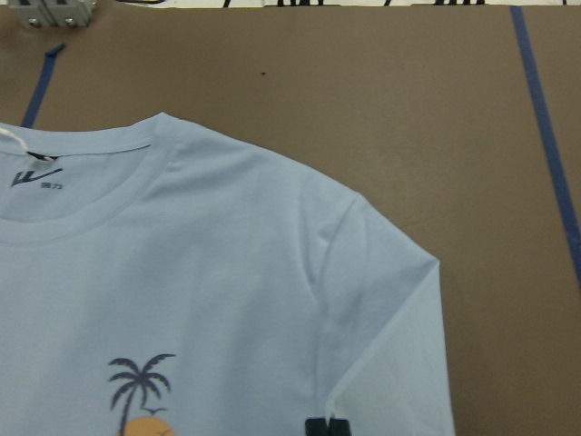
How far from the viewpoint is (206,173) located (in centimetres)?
30.7

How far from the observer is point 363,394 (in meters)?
0.203

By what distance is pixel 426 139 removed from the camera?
12.35 inches

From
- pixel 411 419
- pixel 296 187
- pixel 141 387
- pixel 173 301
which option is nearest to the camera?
pixel 411 419

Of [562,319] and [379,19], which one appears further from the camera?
[379,19]

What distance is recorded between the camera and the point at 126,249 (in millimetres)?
285

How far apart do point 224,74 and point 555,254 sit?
27.8 cm

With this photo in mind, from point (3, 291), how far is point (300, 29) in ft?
0.999

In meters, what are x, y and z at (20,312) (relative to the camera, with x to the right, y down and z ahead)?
(-0.174, 0.062, 0.269)

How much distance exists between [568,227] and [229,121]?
9.94 inches

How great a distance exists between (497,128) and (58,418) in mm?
350

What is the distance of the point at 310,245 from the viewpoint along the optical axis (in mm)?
278

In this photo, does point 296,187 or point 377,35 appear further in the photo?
point 377,35

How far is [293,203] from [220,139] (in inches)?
3.11

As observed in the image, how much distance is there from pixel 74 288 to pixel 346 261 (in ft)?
0.585

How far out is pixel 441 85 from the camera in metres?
0.335

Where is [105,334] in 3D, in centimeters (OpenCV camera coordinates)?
(-11.5, 7.3, 26.1)

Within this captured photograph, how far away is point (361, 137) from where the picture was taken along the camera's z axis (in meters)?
0.317

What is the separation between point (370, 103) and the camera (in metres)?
0.330

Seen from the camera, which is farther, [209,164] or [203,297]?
[209,164]

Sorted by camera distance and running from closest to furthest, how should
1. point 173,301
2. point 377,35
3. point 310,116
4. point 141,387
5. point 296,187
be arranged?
point 141,387 < point 173,301 < point 296,187 < point 310,116 < point 377,35

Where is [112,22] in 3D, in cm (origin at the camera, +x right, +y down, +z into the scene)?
(-16.2, -17.5, 37.8)

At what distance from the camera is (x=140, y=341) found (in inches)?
10.15
